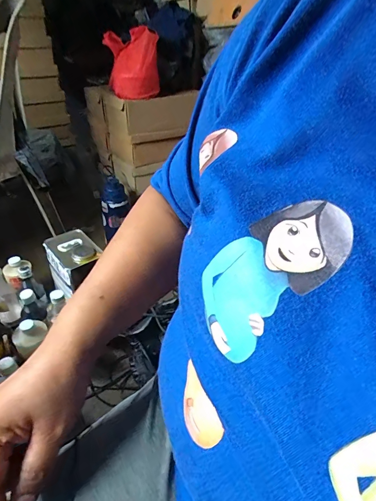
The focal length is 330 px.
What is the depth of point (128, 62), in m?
0.92
